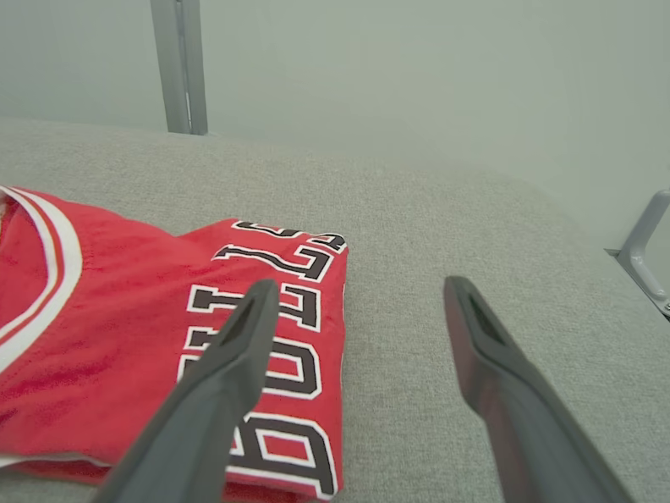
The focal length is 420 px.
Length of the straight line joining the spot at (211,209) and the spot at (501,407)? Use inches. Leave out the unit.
11.5
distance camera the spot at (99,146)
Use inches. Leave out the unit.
16.0
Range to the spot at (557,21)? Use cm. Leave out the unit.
67.2
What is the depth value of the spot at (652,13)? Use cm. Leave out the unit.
65.7
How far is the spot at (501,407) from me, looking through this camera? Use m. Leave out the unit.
0.073
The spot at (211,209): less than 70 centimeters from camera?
yes
